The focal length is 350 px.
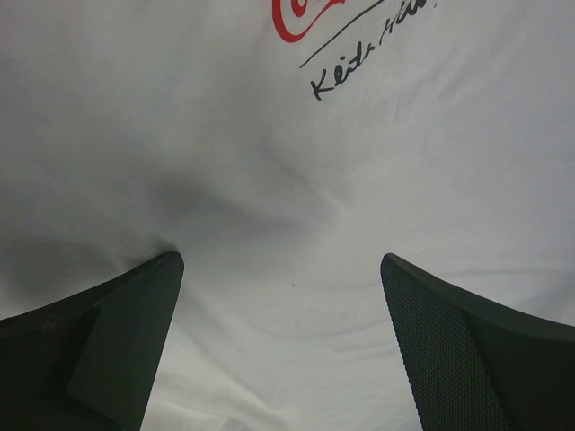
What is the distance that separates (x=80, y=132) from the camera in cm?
10.7

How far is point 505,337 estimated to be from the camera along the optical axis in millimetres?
67

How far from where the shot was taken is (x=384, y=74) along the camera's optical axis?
135 millimetres

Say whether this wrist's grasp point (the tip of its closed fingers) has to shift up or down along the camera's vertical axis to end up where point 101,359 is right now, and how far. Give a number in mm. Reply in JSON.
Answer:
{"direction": "down", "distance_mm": 17}

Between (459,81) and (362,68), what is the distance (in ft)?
0.170

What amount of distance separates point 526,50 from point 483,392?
0.507ft

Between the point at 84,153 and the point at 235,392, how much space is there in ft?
0.608

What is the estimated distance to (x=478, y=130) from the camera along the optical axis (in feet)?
0.571

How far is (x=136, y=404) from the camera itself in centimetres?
10.8

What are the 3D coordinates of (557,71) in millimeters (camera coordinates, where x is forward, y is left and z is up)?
(171, -136, 72)

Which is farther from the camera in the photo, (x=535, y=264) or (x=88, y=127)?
(x=535, y=264)

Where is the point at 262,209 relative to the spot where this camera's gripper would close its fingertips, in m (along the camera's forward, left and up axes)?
(0.002, 0.006, 0.022)

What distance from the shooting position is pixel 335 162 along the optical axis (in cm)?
15.1

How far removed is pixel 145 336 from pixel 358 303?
0.146 meters

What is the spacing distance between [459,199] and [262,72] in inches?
5.63

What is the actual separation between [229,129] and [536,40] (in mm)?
143

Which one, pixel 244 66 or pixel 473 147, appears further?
pixel 473 147

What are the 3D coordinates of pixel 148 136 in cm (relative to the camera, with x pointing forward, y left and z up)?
(11.5, 4.3, 2.7)

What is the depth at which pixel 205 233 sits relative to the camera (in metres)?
0.147

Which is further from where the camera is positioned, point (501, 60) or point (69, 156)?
point (501, 60)

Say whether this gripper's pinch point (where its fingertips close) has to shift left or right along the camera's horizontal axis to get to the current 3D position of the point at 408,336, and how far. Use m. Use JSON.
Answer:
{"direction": "right", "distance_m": 0.044}

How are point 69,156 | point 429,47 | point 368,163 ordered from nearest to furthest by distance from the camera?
point 69,156, point 429,47, point 368,163

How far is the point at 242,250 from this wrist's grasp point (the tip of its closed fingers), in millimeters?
20

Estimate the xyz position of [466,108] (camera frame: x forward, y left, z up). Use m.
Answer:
(0.162, -0.086, 0.051)

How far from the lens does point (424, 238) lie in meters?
0.211

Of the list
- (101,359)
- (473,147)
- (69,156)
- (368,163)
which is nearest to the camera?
(101,359)

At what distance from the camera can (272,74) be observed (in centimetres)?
11.9
